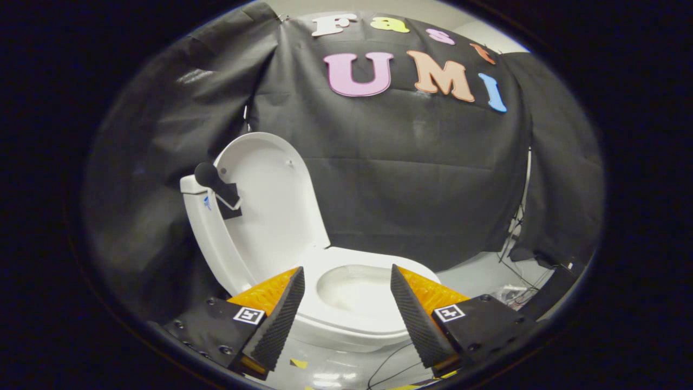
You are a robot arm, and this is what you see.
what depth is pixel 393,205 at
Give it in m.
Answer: Roughly 0.771 meters.
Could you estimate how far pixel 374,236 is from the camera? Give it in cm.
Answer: Close to 82.5 centimeters.
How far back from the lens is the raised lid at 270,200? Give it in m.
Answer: It's about 0.461 meters away.
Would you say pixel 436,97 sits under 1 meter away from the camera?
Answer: Yes.
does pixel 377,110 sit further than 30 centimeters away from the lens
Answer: Yes.
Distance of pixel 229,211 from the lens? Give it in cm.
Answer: The camera is 30.7 centimeters from pixel 229,211.
